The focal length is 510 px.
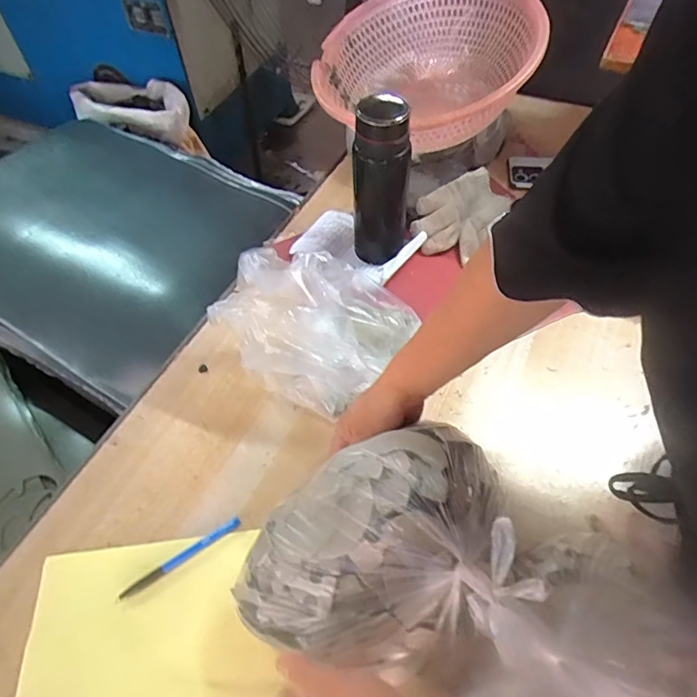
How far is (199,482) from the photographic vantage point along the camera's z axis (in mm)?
567

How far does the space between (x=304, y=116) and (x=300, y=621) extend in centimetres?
266.7

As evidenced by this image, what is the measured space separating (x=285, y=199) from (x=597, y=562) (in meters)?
1.041

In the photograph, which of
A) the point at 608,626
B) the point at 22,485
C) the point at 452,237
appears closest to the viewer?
the point at 608,626

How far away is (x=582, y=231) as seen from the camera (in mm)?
366

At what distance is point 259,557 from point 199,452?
20.1cm

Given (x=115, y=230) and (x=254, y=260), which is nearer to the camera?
(x=254, y=260)

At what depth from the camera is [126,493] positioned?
1.857ft

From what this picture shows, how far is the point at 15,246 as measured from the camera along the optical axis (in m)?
1.284

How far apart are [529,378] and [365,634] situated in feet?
1.246

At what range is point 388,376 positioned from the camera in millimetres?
500

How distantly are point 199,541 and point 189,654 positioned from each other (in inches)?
4.02

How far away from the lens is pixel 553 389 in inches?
25.36

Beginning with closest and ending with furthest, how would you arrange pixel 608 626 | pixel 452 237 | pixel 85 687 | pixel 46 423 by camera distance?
pixel 608 626, pixel 85 687, pixel 452 237, pixel 46 423

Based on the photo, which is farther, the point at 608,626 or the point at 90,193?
the point at 90,193

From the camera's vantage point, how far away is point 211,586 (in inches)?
19.79

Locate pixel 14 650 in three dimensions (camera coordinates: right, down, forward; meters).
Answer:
(-0.311, 0.282, 0.477)

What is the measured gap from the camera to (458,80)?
0.836 metres

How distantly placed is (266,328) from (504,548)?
309 millimetres

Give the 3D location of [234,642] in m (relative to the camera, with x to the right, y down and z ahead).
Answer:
(-0.105, 0.270, 0.472)

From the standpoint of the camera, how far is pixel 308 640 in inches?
15.80

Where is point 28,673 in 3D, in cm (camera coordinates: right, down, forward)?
(-28.8, 29.2, 46.1)

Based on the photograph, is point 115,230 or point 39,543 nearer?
point 39,543
